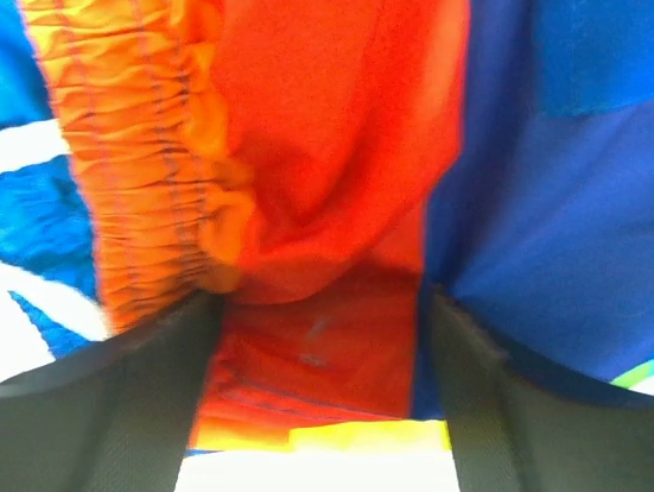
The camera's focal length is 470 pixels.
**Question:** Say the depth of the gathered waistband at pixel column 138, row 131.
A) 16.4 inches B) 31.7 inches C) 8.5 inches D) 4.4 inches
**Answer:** D)

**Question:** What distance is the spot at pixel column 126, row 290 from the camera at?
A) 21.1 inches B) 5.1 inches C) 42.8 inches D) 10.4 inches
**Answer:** B)

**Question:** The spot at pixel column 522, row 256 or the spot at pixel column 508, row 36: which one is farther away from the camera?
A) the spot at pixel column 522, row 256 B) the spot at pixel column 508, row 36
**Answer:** A)

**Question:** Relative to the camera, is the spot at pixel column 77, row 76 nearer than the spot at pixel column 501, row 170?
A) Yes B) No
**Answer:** A)

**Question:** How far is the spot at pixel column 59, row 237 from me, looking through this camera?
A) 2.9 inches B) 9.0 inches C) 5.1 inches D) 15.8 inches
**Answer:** C)

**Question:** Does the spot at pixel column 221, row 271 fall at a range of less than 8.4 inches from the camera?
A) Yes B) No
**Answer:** A)

